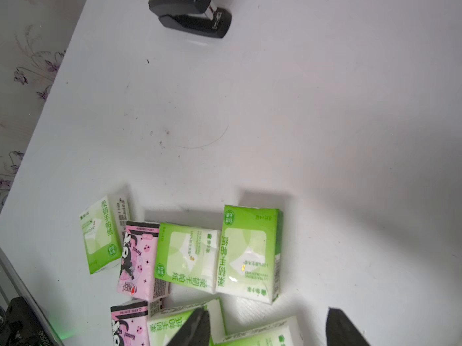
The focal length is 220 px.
When handing tools across in bottom-to-top image order, which of the black stapler at (194, 15) or the green pack at (187, 244) passes over last?
Answer:
The black stapler.
Splitting the photo down the middle, which half would be wrong to throw away if the pink pack at (139, 284) is needed, right or left?
Answer:
Left.
If you swept your gaze across the photo from one side edge to the other, which edge, right or left, should you start from to reach the pink pack at (139, 284) as early as possible?
Answer:
Left.
In top-left-origin pixel coordinates, is the y of the black stapler at (194, 15) minus the y of the pink pack at (139, 284) negative or positive?
Answer:
Negative.
